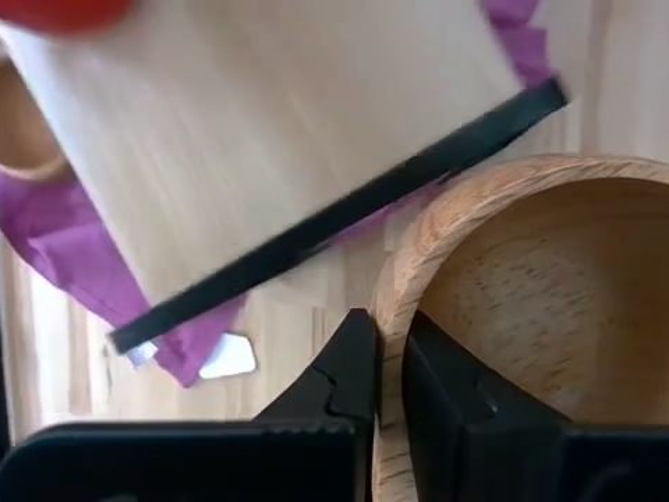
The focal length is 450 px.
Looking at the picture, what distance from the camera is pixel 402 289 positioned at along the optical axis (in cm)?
9.0

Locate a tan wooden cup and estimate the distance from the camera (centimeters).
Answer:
(573, 307), 13.1 centimeters

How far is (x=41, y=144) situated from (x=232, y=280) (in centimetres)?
27.9

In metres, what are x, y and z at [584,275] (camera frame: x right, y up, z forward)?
(0.073, -0.007, 0.128)

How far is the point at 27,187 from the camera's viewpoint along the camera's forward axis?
38.1 centimetres

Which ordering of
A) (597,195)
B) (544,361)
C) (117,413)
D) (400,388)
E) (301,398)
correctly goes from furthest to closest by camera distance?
(117,413)
(544,361)
(597,195)
(400,388)
(301,398)

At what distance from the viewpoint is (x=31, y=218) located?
39.4 cm

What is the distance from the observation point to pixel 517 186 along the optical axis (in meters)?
0.089

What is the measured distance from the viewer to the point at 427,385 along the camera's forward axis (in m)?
0.072

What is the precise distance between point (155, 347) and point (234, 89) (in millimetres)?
260

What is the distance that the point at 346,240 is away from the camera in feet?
1.135

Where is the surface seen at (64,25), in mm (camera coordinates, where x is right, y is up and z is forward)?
(-111, 93, 190)

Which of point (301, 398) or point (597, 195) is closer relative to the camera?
point (301, 398)

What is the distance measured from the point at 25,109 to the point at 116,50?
0.211 m

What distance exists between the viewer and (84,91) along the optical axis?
20.6 cm

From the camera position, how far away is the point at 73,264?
378mm

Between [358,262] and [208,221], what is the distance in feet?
0.551

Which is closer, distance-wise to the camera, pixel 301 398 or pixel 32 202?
pixel 301 398
